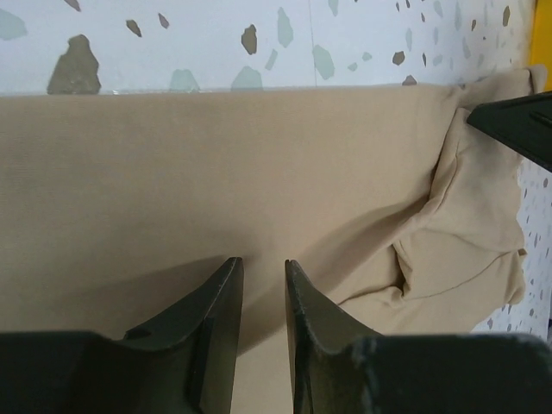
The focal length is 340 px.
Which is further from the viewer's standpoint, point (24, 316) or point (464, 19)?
point (464, 19)

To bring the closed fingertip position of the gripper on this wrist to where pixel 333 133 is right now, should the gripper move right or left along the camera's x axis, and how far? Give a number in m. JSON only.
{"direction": "right", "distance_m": 0.037}

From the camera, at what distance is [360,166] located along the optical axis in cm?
20.4

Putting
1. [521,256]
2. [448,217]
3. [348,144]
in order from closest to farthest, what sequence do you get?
[348,144]
[448,217]
[521,256]

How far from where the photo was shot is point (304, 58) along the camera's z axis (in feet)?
0.554

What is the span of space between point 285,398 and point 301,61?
0.607 ft

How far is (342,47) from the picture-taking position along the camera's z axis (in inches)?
7.26

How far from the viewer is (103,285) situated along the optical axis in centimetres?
12.5

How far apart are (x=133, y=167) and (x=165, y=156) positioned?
13 mm

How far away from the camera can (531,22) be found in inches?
13.60

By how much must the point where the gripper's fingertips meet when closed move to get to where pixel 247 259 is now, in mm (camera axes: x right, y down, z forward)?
(-8, -1, 15)

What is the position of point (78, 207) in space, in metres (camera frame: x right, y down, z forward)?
(-0.071, -0.001, 0.116)

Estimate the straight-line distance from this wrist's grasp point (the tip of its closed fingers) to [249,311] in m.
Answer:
0.033

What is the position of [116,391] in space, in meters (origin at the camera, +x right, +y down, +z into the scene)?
(-0.021, 0.022, 0.041)

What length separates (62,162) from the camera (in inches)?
4.39

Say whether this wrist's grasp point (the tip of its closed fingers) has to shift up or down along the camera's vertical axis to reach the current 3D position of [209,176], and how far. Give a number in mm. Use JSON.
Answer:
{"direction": "up", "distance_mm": 39}

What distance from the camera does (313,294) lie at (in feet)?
0.329

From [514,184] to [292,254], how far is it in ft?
0.917

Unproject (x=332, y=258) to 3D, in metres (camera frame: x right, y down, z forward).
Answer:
(0.030, 0.029, 0.199)

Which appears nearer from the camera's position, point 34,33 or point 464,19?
point 34,33

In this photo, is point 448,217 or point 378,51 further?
point 448,217

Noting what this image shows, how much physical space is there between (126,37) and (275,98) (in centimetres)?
6.8

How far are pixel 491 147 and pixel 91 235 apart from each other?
11.87 inches

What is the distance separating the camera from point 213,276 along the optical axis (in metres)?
0.117

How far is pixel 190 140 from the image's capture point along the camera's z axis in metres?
0.138

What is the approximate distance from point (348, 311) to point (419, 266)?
7.3 cm

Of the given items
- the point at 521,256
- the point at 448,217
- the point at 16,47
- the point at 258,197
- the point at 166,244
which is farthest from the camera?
the point at 521,256
